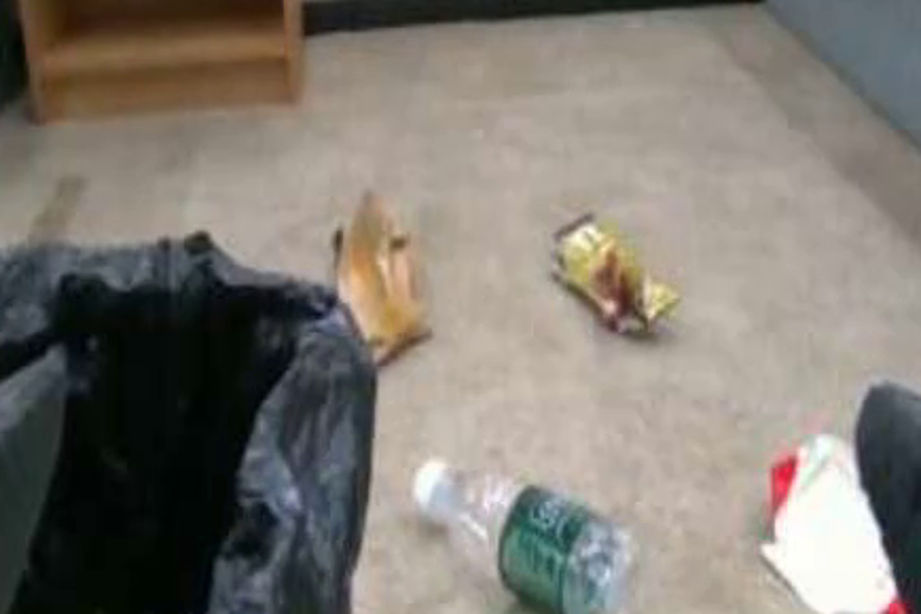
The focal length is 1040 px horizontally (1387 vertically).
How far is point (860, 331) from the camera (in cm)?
97.9
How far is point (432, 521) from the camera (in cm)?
78.7
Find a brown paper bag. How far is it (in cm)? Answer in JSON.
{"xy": [382, 278], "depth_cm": 98.9}
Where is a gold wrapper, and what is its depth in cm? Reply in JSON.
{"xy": [612, 274], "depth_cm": 103.4}
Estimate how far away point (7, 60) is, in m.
1.57
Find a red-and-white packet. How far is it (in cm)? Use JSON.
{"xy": [831, 534], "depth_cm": 71.0}
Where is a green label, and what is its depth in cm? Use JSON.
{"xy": [532, 543], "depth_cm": 68.2}
